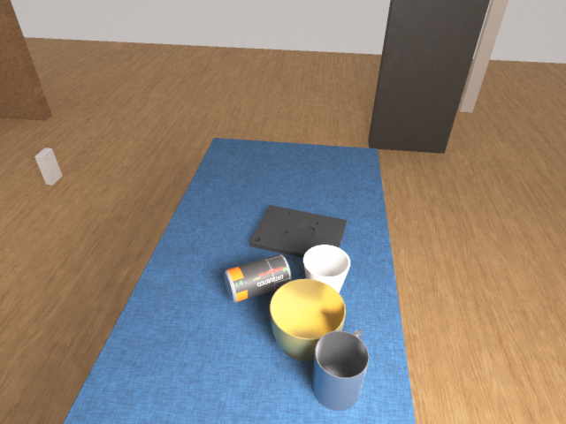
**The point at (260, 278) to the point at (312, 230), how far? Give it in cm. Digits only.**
23.3

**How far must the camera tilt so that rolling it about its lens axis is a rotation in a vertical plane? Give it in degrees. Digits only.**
38

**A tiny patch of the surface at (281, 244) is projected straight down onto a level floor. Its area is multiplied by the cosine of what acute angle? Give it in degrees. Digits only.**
1

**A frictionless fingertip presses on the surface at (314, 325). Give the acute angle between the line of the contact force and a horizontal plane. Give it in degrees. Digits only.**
90

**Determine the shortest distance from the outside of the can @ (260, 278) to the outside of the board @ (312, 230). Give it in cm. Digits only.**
5.4

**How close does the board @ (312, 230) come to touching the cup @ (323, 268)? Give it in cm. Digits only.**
4.1

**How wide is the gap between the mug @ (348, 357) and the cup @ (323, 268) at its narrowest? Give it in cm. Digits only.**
10.9

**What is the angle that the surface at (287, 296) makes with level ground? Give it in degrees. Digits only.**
85

